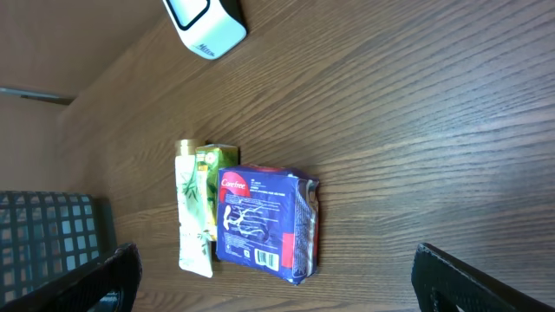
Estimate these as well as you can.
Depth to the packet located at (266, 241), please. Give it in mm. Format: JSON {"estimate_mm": 314}
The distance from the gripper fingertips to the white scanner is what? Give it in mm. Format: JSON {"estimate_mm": 380}
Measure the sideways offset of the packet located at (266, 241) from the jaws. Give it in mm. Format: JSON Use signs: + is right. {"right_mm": -10}
